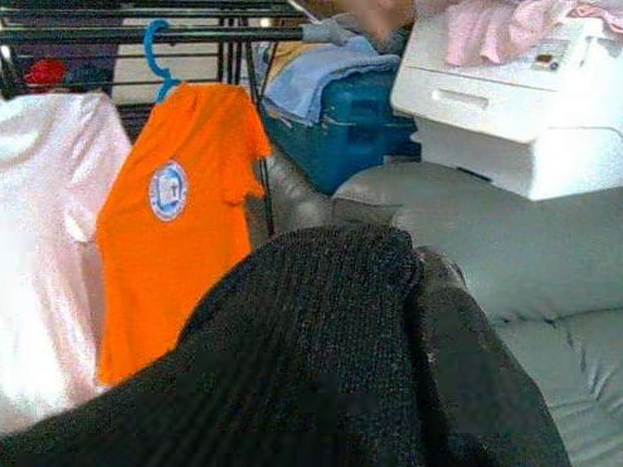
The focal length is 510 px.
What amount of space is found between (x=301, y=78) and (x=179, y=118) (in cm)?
43.8

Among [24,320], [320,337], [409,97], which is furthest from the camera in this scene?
[409,97]

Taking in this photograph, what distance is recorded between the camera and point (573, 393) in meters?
0.638

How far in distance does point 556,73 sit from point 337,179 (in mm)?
456

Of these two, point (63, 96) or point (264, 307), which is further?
point (63, 96)

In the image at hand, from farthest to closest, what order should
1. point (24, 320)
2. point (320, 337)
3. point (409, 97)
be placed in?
1. point (409, 97)
2. point (24, 320)
3. point (320, 337)

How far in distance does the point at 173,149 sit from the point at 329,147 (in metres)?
0.430

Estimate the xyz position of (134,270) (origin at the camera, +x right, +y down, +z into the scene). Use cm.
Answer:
(-21.0, 4.5, 61.1)

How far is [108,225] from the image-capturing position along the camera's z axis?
56.8 centimetres

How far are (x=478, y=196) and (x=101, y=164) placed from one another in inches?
22.64

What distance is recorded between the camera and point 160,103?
621 mm

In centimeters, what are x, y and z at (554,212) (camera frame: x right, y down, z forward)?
(38.9, -3.3, 78.2)

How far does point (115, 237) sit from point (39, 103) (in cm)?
20.5

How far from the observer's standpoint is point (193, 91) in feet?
2.195

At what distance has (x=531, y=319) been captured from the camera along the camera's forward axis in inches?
28.83

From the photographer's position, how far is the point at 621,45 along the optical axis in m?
0.762

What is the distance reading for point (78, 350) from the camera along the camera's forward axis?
0.720m

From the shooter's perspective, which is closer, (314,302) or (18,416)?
(314,302)

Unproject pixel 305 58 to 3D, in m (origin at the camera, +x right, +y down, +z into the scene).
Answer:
(-0.011, -0.361, 1.055)

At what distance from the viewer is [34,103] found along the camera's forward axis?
0.629 meters

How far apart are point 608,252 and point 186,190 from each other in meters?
0.648

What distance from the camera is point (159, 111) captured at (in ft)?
2.024
